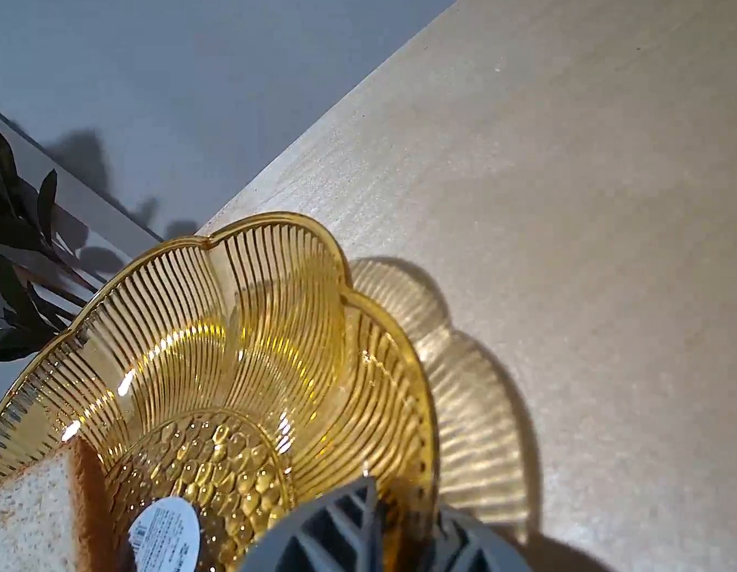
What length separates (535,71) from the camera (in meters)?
0.194

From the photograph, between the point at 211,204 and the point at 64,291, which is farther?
the point at 211,204

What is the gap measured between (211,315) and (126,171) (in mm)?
1596

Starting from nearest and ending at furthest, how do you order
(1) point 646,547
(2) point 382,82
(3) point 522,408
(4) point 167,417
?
(1) point 646,547 → (3) point 522,408 → (4) point 167,417 → (2) point 382,82

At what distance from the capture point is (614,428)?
0.098m

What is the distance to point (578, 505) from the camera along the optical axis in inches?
3.70

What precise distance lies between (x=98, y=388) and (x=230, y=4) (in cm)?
144.2

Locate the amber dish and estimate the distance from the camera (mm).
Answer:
[255, 332], 181 mm

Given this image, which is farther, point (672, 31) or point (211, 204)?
point (211, 204)

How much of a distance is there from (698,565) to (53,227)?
66.29 inches

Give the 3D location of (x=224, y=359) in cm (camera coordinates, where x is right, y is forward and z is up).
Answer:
(-5.1, 18.6, -2.5)

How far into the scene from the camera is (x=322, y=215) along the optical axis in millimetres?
237

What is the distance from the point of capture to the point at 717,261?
105mm

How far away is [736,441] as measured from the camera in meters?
0.082

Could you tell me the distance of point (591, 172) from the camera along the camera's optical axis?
0.145 meters

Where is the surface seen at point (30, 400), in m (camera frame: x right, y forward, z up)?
(-0.133, 0.197, -0.043)

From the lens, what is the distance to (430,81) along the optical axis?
0.246 m

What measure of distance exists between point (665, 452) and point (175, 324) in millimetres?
171
